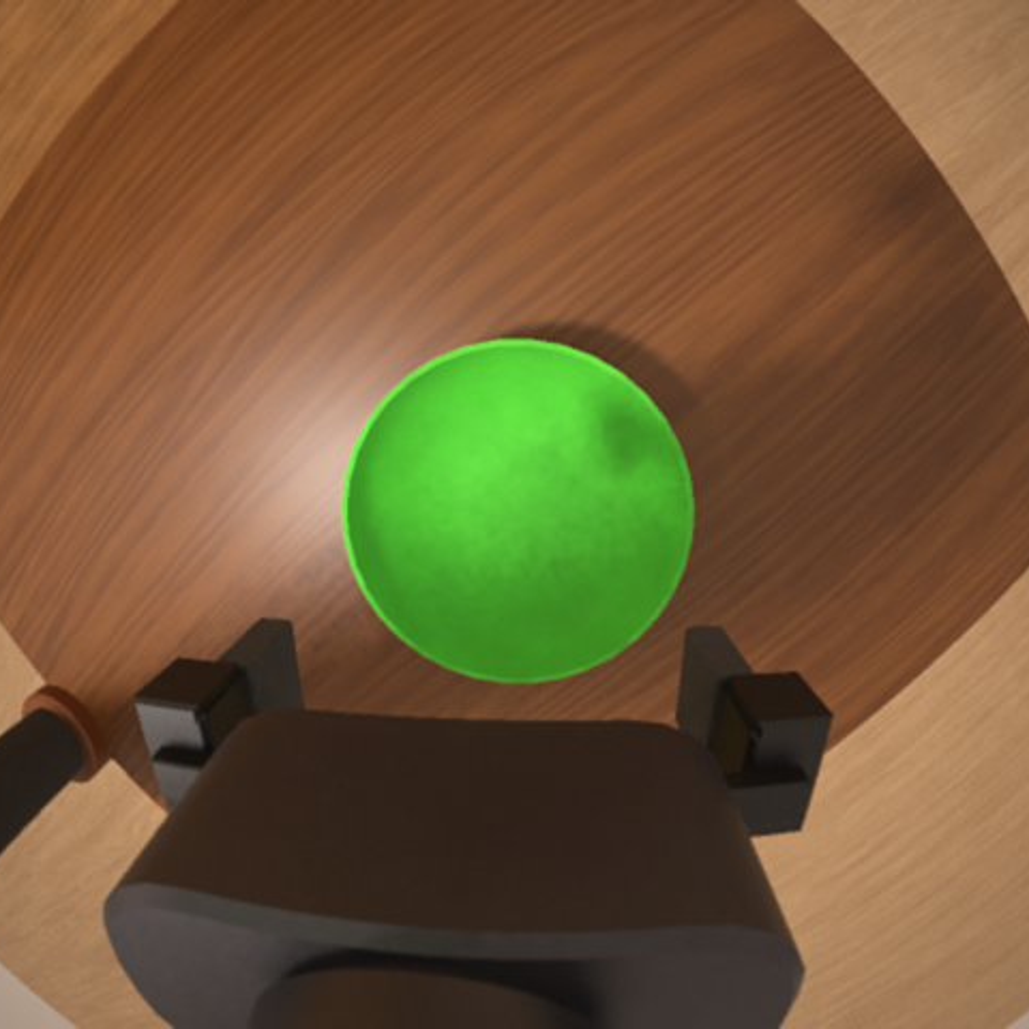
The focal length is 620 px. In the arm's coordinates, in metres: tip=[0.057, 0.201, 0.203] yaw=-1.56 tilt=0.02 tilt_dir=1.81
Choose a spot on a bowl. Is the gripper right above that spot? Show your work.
Bowl: at (517, 511)
Going straight down, the gripper lands at: (518, 499)
Error right in the image ~ -0.001 m
Error up in the image ~ -0.007 m
Image right, in the arm's axes = (cos(yaw), sin(yaw)) = (cos(-1.56), sin(-1.56)) = (0.011, -1.000)
Image up, in the arm's axes = (-sin(yaw), cos(yaw)) = (1.000, 0.011)
Move = error right * image right + error up * image up = -0.001 * (0.011, -1.000) + (-0.007) * (1.000, 0.011) = (-0.007, 0.001) m
Target = tip + move = (0.057, 0.201) + (-0.007, 0.001) = (0.050, 0.202) m
Distance to move = sqrt((-0.007)**2 + 0.001**2) = 0.007 m
Lined up (within 0.02 m)? 0.007 < 0.02, so yes
